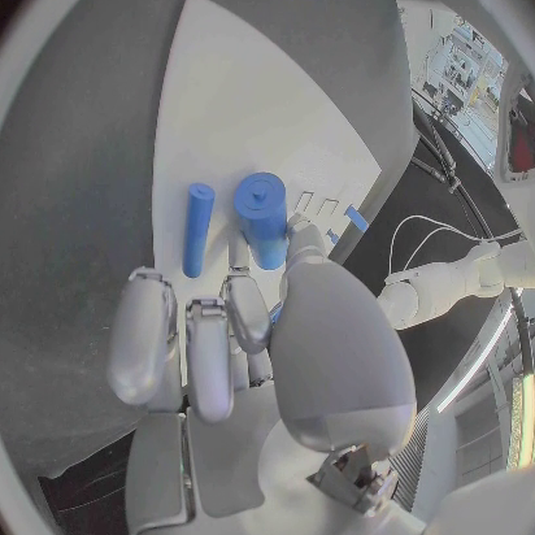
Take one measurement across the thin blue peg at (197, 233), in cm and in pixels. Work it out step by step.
Actual size ≈ 4.8 cm
Edges: (194, 277), (202, 184)
Size in pixels = √((202 - 194)² + (277 - 184)²) = 93 px
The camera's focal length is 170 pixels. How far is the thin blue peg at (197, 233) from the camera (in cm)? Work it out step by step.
Depth = focal length × actual size / size in pixels = 170 × 4.8 / 93 = 8.8 cm
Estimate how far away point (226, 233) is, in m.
0.125
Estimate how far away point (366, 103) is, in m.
0.137
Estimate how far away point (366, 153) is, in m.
0.207
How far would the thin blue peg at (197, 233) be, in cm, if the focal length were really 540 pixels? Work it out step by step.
Depth = focal length × actual size / size in pixels = 540 × 4.8 / 93 = 27.9 cm
